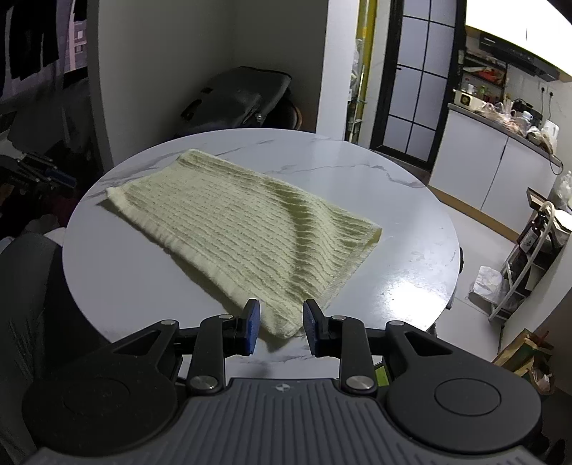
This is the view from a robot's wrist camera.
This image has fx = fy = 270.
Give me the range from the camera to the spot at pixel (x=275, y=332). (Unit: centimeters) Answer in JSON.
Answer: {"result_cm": 18.9}
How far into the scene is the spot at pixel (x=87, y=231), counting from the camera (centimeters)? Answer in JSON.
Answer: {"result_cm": 26.6}
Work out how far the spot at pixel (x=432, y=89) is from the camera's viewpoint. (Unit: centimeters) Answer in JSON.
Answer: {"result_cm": 185.9}
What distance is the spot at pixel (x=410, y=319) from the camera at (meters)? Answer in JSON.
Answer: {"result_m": 0.207}
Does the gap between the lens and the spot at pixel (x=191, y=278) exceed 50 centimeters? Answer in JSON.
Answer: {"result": false}
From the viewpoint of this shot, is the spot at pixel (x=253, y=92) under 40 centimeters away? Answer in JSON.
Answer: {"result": false}
